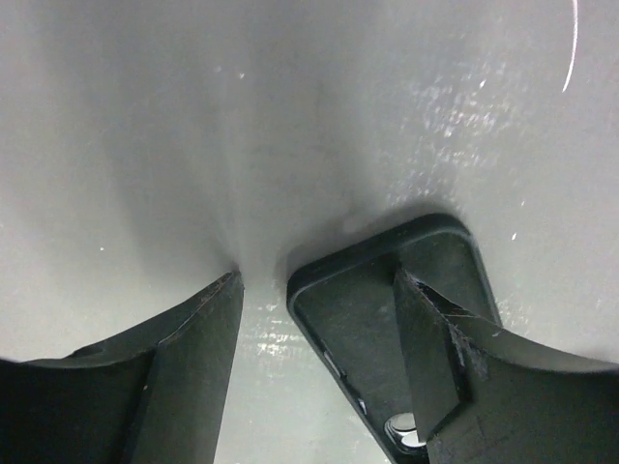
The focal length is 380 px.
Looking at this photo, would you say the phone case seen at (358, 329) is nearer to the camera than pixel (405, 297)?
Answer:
No
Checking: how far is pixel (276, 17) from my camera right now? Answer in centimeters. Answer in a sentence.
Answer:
The estimated depth of pixel (276, 17) from the camera is 10.1 cm.
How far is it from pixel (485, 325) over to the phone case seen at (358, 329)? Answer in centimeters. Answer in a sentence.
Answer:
The vector from pixel (485, 325) to the phone case seen at (358, 329) has a length of 7.7 cm.
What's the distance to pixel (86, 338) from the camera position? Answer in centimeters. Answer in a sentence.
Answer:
The estimated depth of pixel (86, 338) from the camera is 16.5 cm.
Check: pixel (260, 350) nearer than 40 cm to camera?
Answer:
Yes
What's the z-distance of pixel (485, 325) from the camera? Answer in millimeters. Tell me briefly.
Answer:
The camera is separated from pixel (485, 325) by 90 mm.
